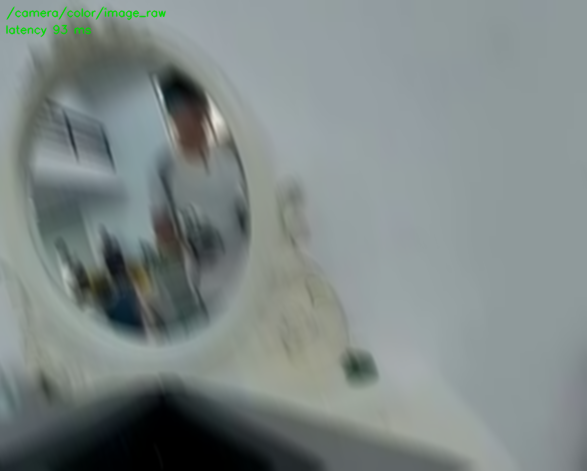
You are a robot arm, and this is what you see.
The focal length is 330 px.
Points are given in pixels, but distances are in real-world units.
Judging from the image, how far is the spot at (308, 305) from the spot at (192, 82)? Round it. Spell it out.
Forty-three centimetres.
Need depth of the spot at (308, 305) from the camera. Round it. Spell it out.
Fifty-eight centimetres.
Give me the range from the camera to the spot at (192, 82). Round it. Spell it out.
Fifty-four centimetres.
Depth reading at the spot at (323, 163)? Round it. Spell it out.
Fifty-seven centimetres.
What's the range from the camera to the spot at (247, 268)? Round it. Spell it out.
Fifty-eight centimetres.
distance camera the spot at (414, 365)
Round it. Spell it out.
Sixty-one centimetres.
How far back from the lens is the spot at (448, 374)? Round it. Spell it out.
Sixty-three centimetres.
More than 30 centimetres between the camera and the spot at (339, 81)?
Yes.
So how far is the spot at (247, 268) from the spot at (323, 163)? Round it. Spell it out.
Twenty-one centimetres.
